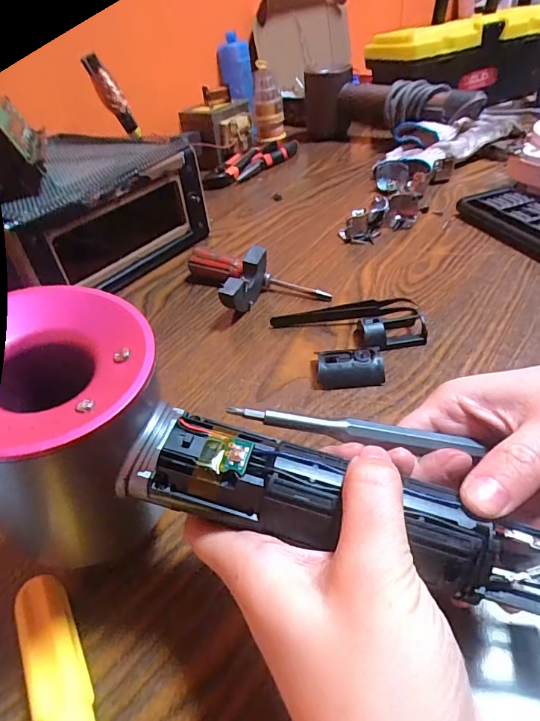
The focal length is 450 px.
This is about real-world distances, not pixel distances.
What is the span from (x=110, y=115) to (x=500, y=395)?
589 millimetres

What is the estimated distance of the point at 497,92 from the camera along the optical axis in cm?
75.5

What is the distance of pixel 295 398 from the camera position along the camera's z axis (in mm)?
289

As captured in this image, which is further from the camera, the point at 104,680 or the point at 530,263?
the point at 530,263

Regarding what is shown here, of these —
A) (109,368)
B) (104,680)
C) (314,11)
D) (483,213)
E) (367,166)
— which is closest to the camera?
(109,368)

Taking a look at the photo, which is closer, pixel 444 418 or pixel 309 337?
pixel 444 418

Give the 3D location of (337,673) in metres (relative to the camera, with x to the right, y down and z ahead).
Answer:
(0.017, 0.077, 0.110)

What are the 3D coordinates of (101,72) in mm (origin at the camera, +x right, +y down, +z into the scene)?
(-199, -340, 528)

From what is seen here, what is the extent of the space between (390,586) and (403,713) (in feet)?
0.086

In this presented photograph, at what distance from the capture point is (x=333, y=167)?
63.3 centimetres

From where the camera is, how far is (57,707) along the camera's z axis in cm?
15.8

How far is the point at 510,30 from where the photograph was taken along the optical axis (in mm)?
681

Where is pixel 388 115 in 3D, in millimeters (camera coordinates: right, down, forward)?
(175, -360, 656)

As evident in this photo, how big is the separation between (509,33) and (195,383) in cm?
76.0

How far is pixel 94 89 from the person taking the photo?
543mm

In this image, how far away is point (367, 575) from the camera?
0.389 feet

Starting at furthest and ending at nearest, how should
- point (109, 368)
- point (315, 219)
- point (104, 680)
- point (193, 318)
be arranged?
point (315, 219) → point (193, 318) → point (104, 680) → point (109, 368)

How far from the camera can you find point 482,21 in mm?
673

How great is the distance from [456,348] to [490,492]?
0.597 ft

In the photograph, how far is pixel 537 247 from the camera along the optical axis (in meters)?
0.385

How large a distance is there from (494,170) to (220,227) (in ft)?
1.156

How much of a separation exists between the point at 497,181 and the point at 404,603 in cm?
55.8

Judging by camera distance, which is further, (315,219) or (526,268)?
(315,219)
